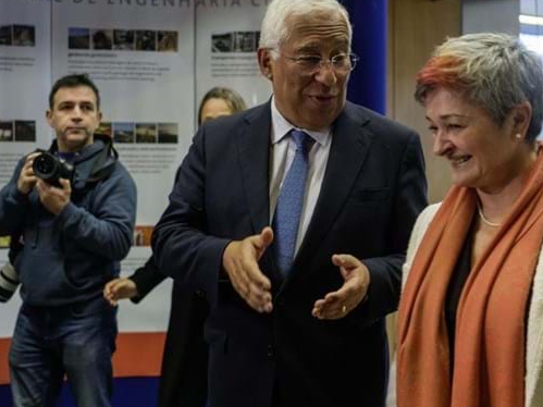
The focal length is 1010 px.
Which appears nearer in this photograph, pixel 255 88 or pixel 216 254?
pixel 216 254

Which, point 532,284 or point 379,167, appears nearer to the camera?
point 532,284

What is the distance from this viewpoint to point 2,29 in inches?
186

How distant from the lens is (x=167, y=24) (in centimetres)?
500

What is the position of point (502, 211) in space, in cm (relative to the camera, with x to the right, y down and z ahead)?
(41, 1, 178)

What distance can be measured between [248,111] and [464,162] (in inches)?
27.6

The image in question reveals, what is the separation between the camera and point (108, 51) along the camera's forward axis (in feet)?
16.2

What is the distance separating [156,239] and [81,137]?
1435mm

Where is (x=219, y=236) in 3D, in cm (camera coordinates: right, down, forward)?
(-11, 7, 221)

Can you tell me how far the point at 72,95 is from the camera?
3617 millimetres

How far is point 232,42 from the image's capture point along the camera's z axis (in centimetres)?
502

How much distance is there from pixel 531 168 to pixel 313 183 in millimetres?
548

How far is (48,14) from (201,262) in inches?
121

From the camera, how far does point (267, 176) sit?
2.17 metres

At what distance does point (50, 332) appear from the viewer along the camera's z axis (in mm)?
3534

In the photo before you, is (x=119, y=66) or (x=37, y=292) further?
(x=119, y=66)

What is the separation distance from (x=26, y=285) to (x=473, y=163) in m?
2.20

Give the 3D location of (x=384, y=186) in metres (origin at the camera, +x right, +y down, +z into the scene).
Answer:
(0.24, -0.04, 2.15)

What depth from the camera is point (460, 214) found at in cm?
182

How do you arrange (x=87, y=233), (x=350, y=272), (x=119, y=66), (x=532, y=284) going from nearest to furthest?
(x=532, y=284) → (x=350, y=272) → (x=87, y=233) → (x=119, y=66)

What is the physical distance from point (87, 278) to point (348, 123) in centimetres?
164

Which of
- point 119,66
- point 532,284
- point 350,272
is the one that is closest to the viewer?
point 532,284

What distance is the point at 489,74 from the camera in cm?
169
